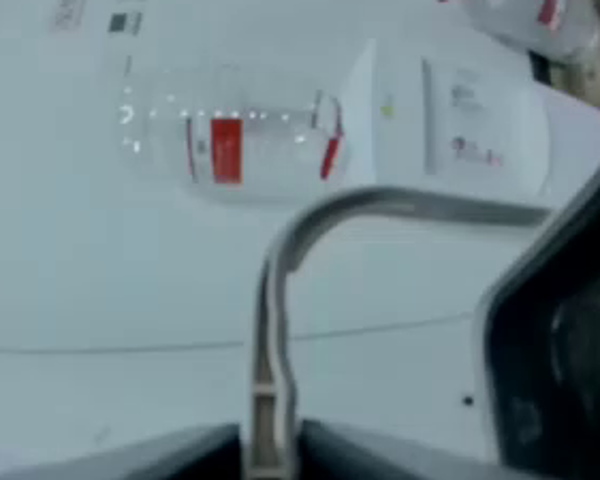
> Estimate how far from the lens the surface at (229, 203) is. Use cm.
~78.3 cm
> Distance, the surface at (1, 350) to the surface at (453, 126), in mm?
~1260 mm
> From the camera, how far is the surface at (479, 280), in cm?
~86.2 cm
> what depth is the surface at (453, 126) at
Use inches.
~23.3 in
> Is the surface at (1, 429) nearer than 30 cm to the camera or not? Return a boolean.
False
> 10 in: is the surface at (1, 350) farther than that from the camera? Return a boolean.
True
